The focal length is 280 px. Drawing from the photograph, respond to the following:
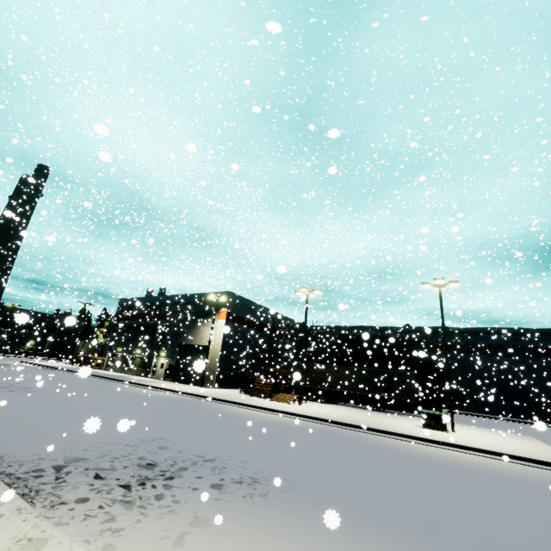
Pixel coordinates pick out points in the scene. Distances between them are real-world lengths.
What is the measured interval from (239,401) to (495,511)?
16424 millimetres

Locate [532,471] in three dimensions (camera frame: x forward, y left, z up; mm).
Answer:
(11188, -10436, -7954)

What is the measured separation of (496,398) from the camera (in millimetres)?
34781

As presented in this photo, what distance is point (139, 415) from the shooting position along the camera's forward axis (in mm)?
13695

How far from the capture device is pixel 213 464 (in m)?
8.08

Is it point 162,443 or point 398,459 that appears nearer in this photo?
point 162,443

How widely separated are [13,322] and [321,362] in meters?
71.0

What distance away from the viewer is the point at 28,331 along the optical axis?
193 ft

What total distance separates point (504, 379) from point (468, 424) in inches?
585

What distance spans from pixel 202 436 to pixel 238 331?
23234mm

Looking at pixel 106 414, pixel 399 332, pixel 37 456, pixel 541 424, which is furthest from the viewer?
pixel 399 332

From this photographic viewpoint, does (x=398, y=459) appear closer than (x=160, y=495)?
No

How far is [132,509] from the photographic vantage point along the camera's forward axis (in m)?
5.27

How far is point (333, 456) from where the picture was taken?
1020 centimetres

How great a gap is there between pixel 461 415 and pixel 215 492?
3750 centimetres

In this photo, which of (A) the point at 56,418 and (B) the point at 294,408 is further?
(B) the point at 294,408

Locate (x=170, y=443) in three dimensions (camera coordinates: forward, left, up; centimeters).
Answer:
(964, 366, -589)

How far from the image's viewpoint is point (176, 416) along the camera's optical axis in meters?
14.4

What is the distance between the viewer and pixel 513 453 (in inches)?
511

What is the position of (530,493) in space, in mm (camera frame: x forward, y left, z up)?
(8539, -7912, -6765)

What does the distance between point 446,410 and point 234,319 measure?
95.0 ft

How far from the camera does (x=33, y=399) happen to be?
14.9 meters

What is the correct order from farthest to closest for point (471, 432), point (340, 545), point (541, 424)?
point (471, 432) > point (340, 545) > point (541, 424)
